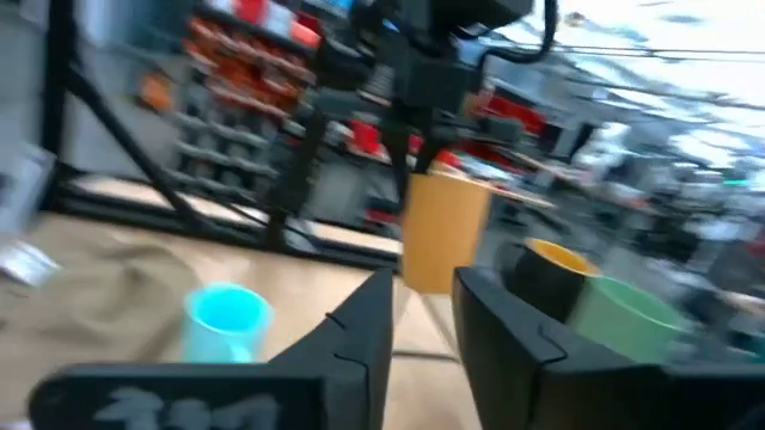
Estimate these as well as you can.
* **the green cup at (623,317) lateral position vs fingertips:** Right 21.2 centimetres.
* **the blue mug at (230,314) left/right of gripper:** Left.
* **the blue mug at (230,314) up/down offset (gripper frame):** Down 21.8 centimetres.
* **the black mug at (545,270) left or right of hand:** Right.
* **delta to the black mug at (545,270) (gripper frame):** Right 18.4 centimetres, down 16.8 centimetres, forward 31.5 centimetres.
